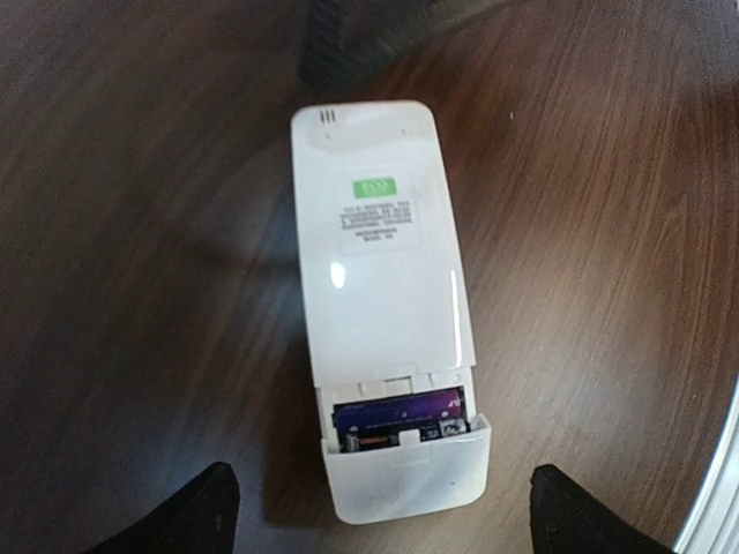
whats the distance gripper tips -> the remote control roughly 0.062 m
